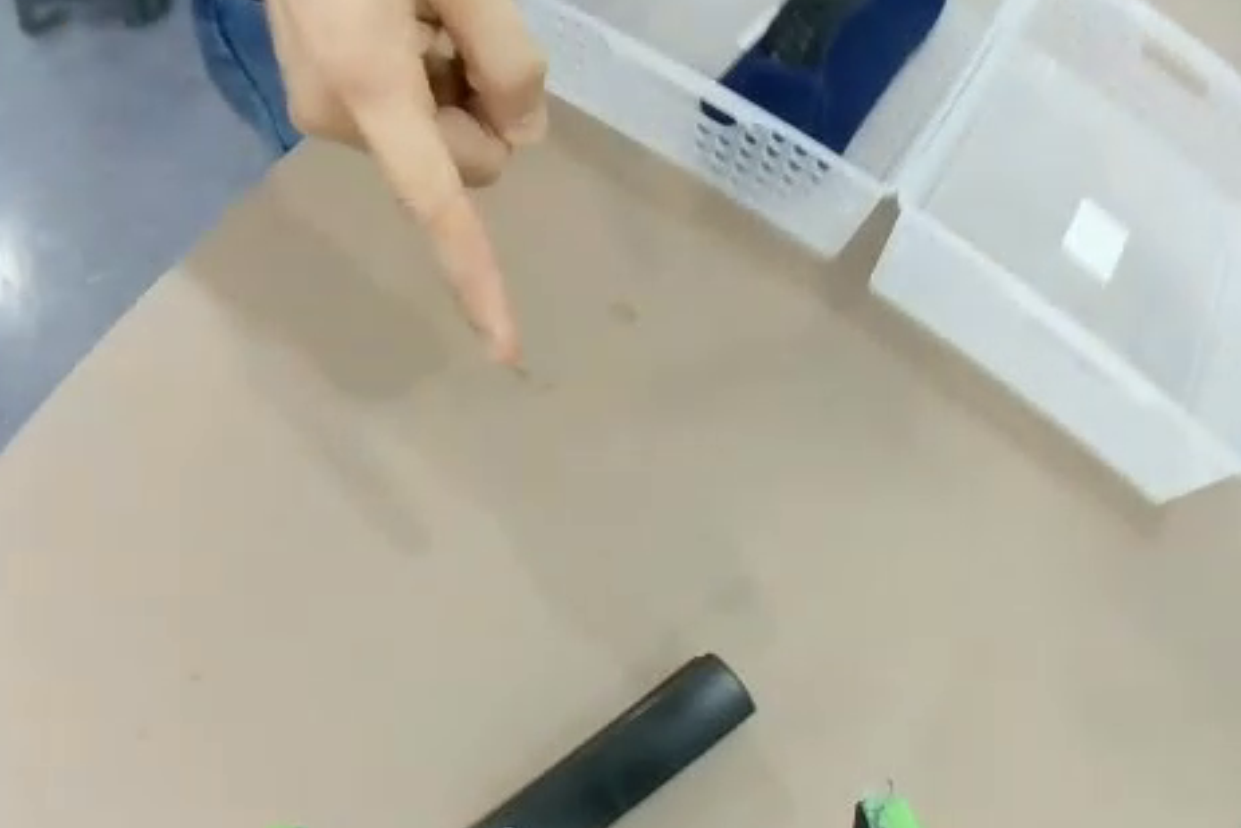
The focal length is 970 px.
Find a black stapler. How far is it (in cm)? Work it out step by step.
Position in the image: (612, 778)
Edge pixels: (586, 741), (635, 805)
Apparent span = sqrt((635 - 586)^2 + (805 - 741)^2) = 81 px
True span: about 2.9 cm
Distance from the camera = focal length * true span / apparent span = 970 * 2.9 / 81 = 34.7 cm
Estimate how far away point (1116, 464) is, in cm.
43.0
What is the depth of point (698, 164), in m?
0.450
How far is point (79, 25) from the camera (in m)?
1.545
